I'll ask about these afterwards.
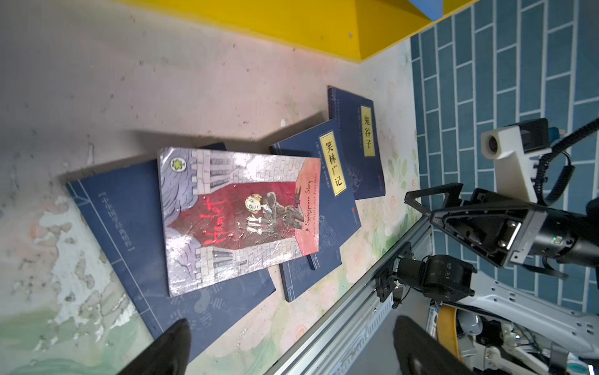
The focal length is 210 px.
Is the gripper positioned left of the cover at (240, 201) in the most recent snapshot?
no
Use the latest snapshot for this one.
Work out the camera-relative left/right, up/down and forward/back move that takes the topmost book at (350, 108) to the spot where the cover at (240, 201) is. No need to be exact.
left: 17 cm / down: 16 cm / back: 16 cm
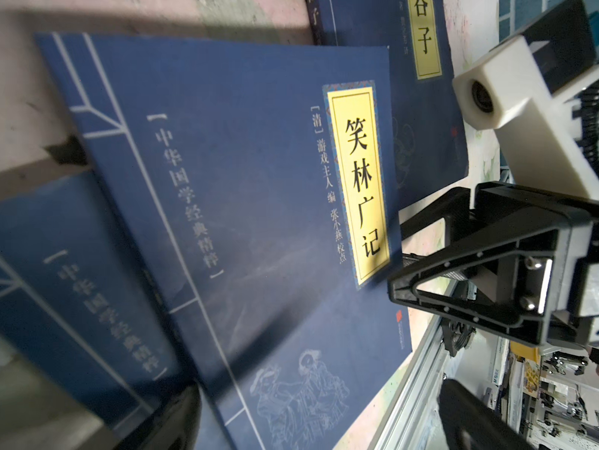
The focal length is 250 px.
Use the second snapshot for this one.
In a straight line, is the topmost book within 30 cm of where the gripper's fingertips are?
yes
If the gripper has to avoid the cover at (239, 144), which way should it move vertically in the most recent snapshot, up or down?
down
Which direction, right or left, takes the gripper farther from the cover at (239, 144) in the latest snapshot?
right
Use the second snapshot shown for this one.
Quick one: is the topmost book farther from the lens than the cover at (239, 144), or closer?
farther
